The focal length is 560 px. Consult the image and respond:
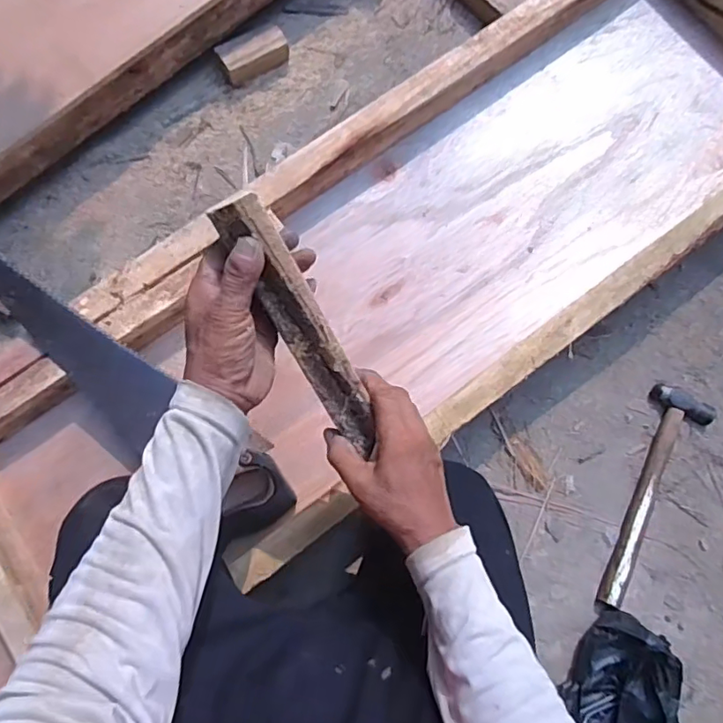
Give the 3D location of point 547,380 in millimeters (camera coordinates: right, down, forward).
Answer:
(250, 26, 748)

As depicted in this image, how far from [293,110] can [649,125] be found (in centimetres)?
51.1

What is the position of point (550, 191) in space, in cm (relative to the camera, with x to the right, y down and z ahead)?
(25.7, -23.0, 75.4)

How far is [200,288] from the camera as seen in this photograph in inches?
16.99

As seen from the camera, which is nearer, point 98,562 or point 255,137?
point 98,562

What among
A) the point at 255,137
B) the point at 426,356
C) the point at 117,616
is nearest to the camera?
the point at 117,616

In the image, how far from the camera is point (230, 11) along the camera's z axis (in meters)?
0.797

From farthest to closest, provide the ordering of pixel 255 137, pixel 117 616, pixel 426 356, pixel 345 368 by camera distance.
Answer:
1. pixel 255 137
2. pixel 426 356
3. pixel 345 368
4. pixel 117 616

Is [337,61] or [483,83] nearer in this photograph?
[483,83]

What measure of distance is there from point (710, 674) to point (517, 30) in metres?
0.851

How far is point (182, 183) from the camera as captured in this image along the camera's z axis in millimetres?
815

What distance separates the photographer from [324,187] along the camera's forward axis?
2.465ft

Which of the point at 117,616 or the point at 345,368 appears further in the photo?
the point at 345,368

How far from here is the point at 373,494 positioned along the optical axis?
0.455 metres

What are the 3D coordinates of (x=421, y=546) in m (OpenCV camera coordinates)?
(0.049, 0.148, 0.446)

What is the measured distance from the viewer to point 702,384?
74.3cm

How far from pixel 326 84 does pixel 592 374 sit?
0.583 metres

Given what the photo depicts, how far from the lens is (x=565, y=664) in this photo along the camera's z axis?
67.2cm

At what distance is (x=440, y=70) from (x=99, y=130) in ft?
1.607

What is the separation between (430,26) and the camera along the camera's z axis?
0.869 metres

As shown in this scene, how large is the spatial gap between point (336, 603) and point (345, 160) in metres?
0.538

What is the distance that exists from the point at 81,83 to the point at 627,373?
828 mm

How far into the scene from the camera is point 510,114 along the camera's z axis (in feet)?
2.566
